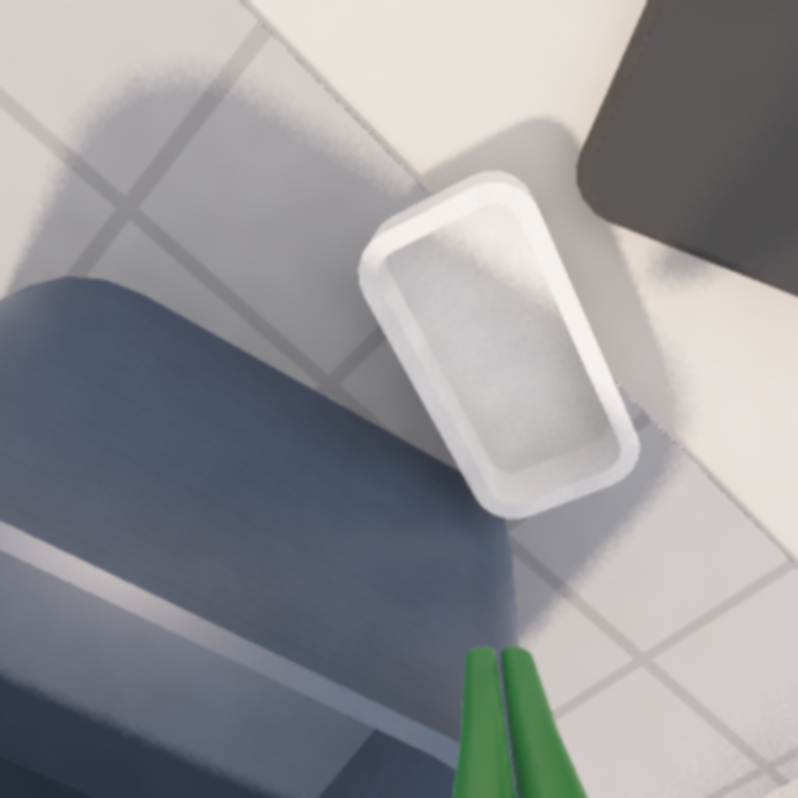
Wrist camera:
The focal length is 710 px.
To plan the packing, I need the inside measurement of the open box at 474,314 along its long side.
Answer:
0.064 m
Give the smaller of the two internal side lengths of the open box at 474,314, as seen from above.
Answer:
0.030 m
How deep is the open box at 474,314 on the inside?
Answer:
0.014 m
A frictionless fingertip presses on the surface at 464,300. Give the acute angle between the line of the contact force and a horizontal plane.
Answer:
90°
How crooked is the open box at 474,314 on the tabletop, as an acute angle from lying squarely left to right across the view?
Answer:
62°
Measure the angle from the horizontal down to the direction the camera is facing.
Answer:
65°
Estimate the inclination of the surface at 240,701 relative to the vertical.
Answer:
90°
